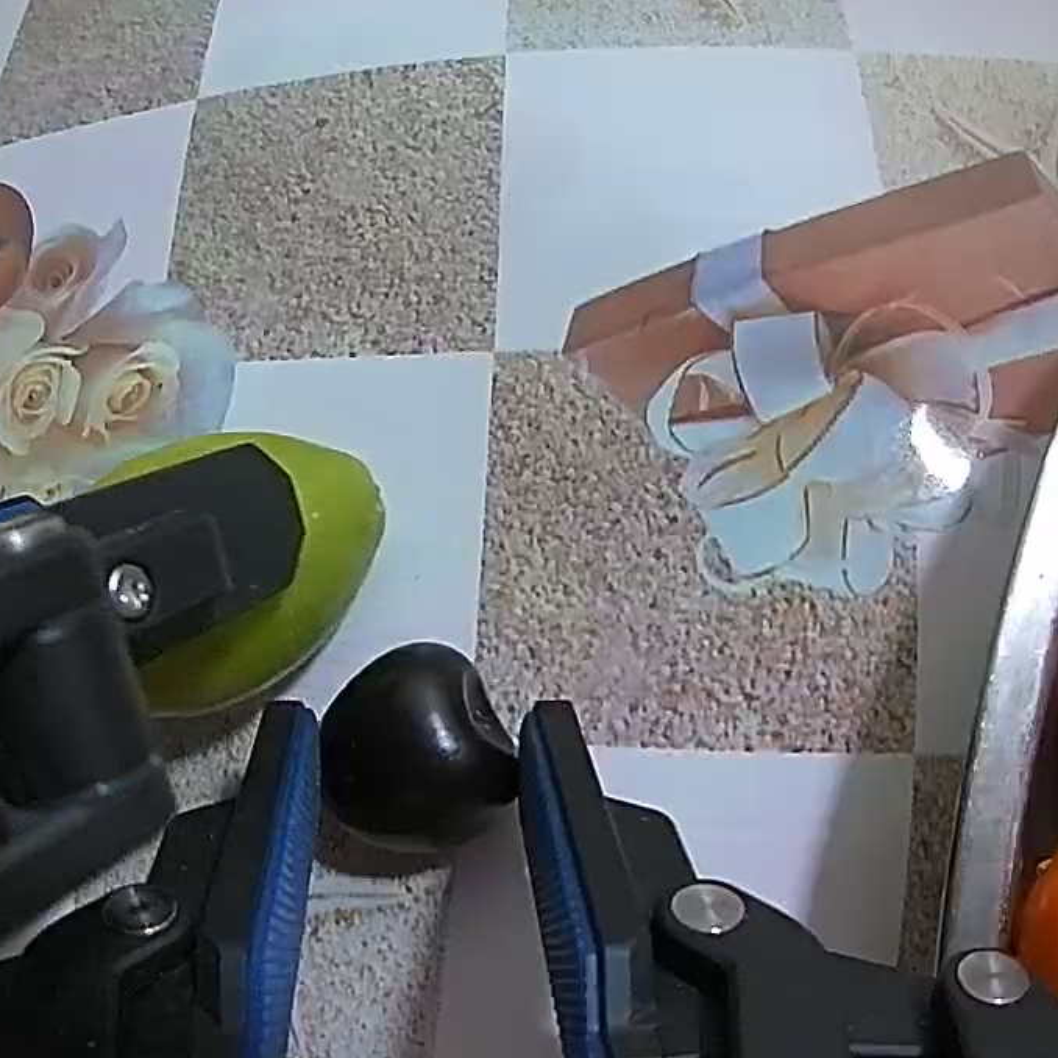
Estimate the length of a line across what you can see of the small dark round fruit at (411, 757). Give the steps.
Actual span ~ 2.7 cm
Edges: (365, 668), (456, 844)
Span in the image = sqrt((456 - 365)**2 + (844 - 668)**2) = 198 px
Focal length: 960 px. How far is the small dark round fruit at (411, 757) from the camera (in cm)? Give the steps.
Distance from the camera = focal length * actual span / span in the image = 960 * 2.7 / 198 = 13.1 cm
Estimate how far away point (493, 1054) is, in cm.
12.4
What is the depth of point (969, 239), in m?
0.136
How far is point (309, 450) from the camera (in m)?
0.136
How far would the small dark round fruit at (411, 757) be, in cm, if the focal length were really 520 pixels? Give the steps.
Distance from the camera = focal length * actual span / span in the image = 520 * 2.7 / 198 = 7.1 cm
